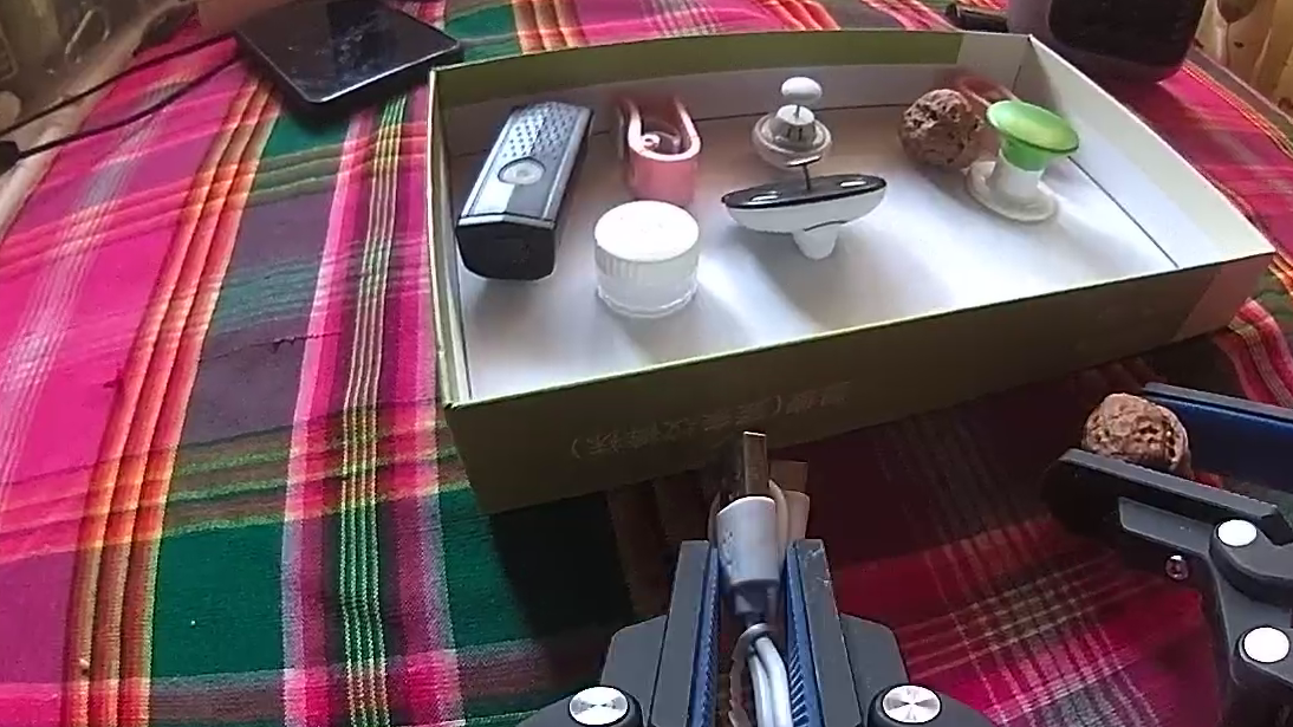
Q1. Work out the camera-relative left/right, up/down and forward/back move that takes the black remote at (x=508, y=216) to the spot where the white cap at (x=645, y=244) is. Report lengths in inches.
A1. 1.4 inches to the right / 0.3 inches down / 0.1 inches forward.

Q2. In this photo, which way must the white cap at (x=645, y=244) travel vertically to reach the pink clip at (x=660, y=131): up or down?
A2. Up.

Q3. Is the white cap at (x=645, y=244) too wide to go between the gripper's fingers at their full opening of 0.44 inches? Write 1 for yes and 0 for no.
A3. 1

